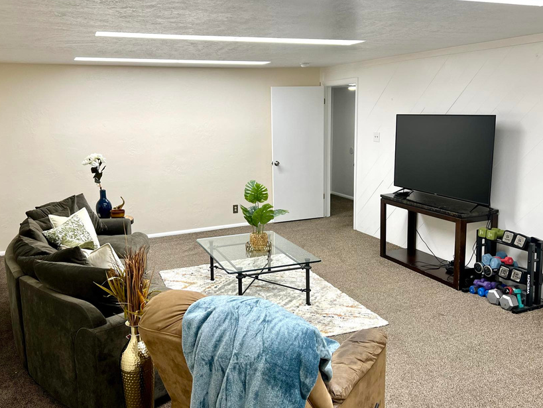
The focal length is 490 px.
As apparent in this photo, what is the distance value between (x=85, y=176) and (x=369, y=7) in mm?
4650

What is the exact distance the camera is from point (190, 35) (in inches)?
152

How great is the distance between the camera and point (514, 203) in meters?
4.56

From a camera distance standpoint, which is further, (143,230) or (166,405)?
(143,230)

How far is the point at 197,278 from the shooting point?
503 cm

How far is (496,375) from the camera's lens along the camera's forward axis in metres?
3.17

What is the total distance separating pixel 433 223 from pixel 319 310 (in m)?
2.07

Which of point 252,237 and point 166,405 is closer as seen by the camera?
point 166,405

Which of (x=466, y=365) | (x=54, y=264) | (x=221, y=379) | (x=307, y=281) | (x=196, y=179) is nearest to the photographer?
(x=221, y=379)

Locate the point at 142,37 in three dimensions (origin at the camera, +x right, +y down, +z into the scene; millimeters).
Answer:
(-1026, -1327, 3860)

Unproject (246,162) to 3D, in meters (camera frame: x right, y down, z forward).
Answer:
(-0.37, -0.63, 7.29)

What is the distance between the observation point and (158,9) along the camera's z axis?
9.13ft

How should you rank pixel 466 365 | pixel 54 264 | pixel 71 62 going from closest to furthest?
pixel 54 264, pixel 466 365, pixel 71 62

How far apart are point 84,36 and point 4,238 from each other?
3.49 metres

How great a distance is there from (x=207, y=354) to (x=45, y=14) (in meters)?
2.26

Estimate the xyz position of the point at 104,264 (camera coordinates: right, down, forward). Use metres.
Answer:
(-1.03, 0.37, 3.01)

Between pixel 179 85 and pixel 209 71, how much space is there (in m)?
0.48

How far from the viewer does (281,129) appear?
7229 mm

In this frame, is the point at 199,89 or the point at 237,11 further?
the point at 199,89

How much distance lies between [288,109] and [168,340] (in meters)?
5.55

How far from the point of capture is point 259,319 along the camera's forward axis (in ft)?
6.06

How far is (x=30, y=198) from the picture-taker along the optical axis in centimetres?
612

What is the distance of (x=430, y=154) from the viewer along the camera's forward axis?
5132 mm
